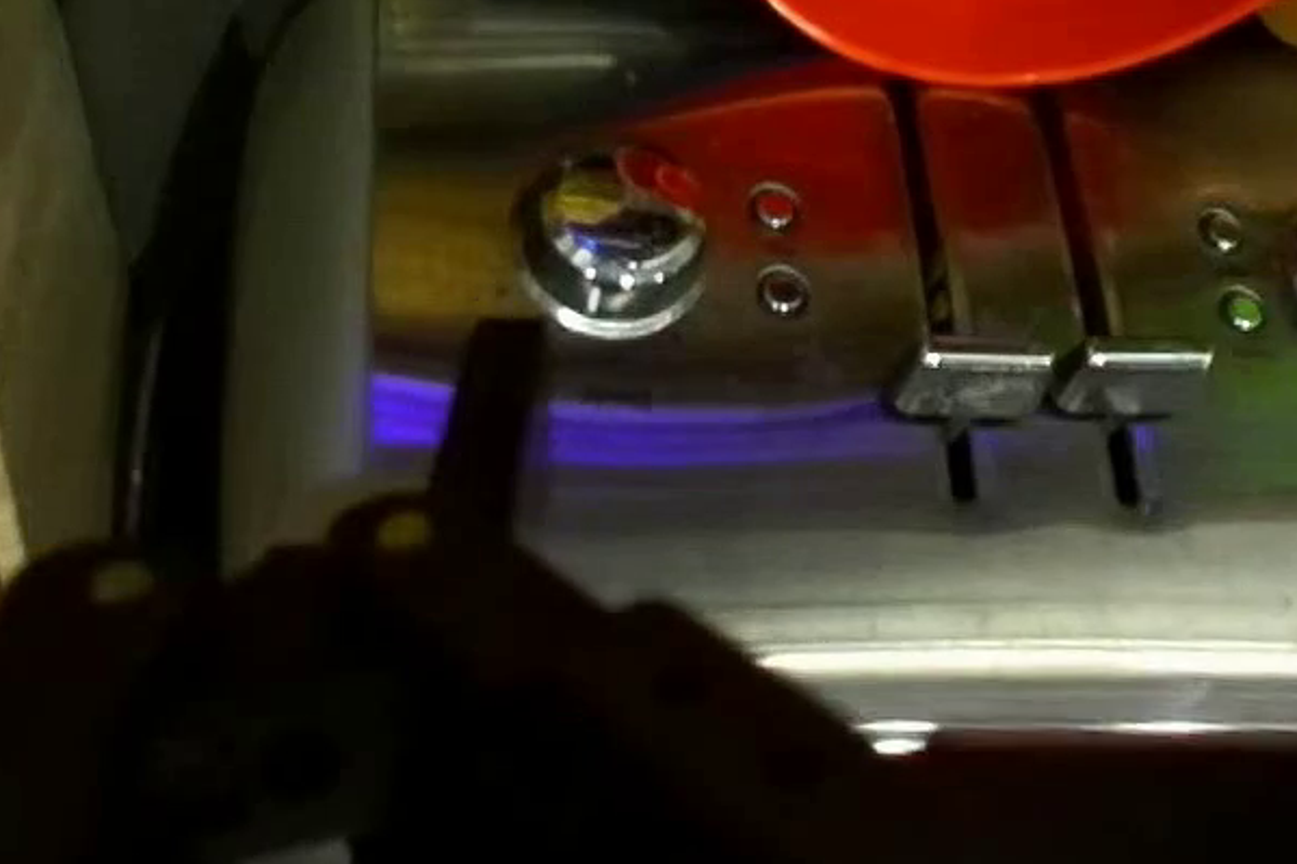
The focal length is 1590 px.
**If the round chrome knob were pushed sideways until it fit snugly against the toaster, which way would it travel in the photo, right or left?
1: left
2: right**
2: right

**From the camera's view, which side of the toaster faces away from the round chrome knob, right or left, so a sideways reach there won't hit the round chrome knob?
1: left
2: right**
2: right

